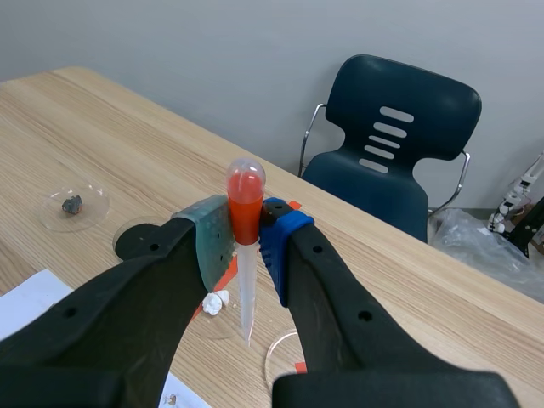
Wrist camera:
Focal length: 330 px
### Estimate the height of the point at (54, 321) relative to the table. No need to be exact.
32 centimetres.

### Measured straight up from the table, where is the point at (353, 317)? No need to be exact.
32 centimetres.

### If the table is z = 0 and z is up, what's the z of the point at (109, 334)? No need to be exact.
31 centimetres.

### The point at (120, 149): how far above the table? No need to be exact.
0 centimetres.

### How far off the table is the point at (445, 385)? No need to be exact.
34 centimetres.

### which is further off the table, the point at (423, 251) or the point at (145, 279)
The point at (145, 279).

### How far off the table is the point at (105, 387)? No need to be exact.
33 centimetres.

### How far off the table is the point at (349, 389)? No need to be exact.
34 centimetres.

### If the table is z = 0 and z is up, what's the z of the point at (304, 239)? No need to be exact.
31 centimetres.

